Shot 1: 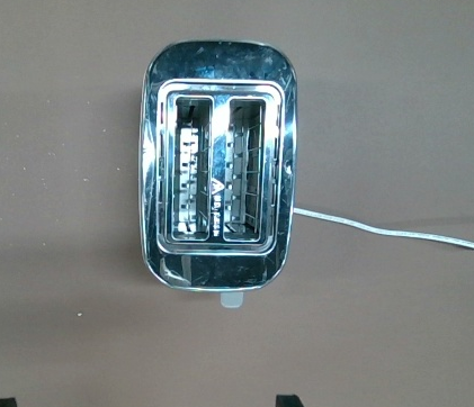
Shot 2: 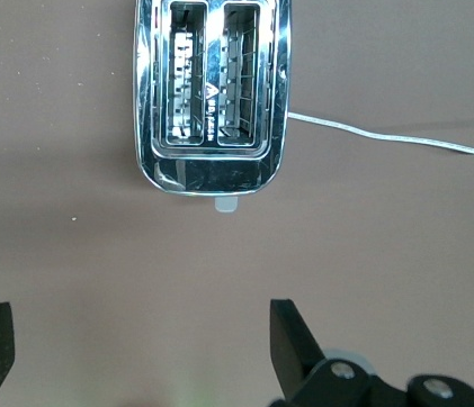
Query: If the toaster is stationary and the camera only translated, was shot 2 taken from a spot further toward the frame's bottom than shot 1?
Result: Yes
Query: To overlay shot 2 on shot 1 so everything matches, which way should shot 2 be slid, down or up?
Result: Down
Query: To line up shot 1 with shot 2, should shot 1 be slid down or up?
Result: Up
